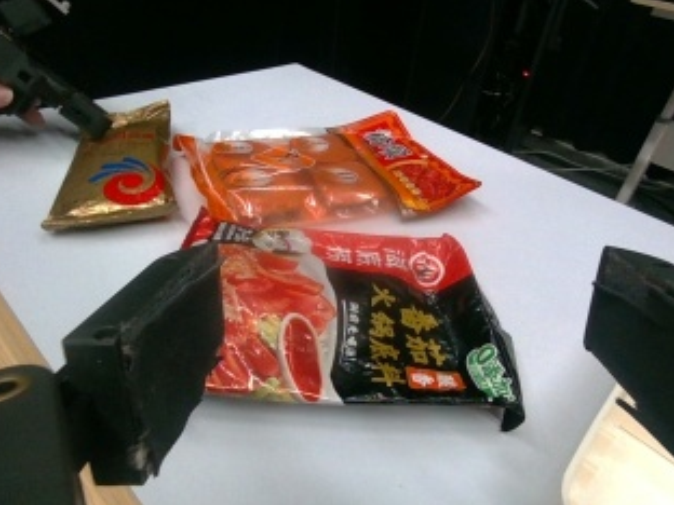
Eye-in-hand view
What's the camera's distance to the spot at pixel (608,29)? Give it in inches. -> About 72.2 inches.
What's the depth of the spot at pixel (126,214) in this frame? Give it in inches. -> About 14.1 inches.
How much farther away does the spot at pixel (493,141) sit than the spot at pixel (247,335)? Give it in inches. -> About 63.5 inches.
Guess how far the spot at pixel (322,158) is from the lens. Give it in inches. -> About 17.7 inches.
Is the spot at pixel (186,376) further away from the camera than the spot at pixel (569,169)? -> No.
